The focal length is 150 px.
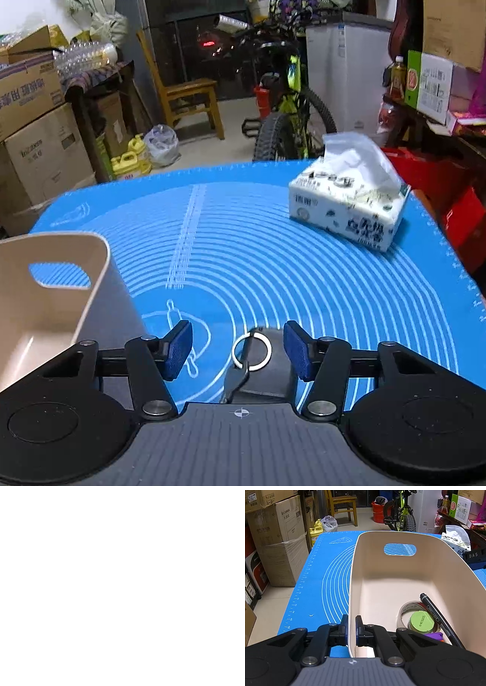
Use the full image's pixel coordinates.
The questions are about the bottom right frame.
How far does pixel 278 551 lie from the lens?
0.778 metres

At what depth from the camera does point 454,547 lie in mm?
450

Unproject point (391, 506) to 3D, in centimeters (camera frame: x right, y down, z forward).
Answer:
(30.7, -88.6, 141.2)

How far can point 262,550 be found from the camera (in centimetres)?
75.5

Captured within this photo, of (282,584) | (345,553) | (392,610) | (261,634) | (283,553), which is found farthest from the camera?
(282,584)

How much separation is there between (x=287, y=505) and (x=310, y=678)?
967 mm

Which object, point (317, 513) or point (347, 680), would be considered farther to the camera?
point (317, 513)

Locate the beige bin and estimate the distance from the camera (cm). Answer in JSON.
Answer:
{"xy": [470, 581], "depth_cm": 20.2}

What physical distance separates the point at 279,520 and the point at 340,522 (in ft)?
5.087

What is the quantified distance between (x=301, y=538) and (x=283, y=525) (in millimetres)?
266

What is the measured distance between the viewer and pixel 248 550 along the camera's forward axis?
0.694 meters

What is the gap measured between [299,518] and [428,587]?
3.343ft

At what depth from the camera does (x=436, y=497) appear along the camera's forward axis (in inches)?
44.99

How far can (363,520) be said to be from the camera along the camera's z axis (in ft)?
7.116

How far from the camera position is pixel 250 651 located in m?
0.052

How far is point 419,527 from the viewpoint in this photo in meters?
1.412

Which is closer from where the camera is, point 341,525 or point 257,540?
point 257,540

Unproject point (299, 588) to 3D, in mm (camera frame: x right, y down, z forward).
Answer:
(-160, 2, 327)
